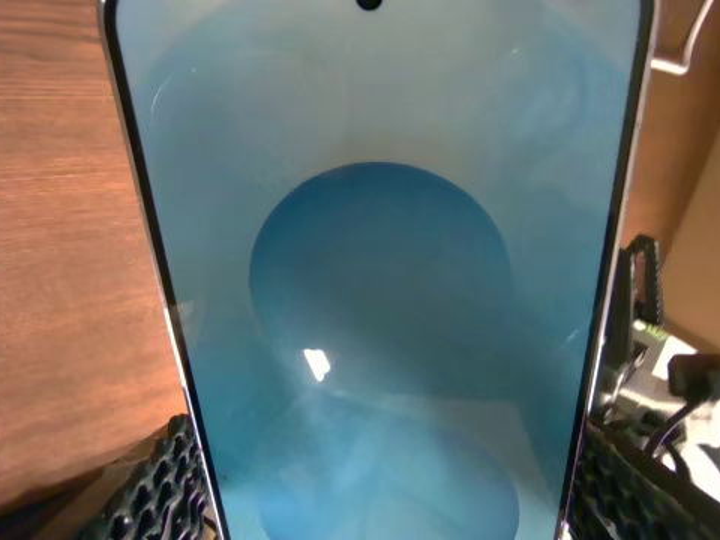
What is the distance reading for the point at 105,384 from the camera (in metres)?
0.38

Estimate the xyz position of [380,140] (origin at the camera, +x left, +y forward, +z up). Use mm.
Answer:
(-3, 70, 19)

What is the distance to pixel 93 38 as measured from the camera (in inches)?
10.92

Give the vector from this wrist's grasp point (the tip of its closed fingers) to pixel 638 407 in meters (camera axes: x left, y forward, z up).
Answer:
(-0.201, 0.251, -0.068)

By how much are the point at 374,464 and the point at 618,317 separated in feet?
0.96

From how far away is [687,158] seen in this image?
2.321 feet

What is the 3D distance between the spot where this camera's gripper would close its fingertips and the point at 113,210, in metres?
0.29

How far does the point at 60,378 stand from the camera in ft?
1.17

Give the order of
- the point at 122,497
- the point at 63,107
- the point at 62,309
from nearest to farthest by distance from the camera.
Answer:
the point at 122,497 → the point at 63,107 → the point at 62,309

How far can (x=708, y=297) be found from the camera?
761 mm

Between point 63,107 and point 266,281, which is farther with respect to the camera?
point 63,107

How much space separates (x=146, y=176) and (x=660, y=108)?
709 millimetres

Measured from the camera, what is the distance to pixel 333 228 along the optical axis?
0.07 meters

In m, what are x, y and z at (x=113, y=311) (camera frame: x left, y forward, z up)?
(0.173, 0.354, -0.029)

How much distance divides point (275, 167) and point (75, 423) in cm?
38.8

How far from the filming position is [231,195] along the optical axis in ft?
0.24

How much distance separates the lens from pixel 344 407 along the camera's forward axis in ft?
0.28

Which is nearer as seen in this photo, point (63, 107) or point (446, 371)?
point (446, 371)

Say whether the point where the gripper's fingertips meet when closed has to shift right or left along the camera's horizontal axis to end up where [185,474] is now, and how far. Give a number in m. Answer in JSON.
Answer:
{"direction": "left", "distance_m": 0.035}

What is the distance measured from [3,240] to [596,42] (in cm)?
33.9

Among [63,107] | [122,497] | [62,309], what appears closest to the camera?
[122,497]

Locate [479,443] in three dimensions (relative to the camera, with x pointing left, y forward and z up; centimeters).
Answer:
(-2.1, 8.6, -3.1)

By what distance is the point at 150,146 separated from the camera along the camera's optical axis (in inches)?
2.89

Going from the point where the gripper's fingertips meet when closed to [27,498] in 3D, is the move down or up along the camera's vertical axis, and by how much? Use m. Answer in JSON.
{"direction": "down", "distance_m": 0.142}

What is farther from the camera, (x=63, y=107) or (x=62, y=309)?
(x=62, y=309)

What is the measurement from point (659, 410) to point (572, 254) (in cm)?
34.4
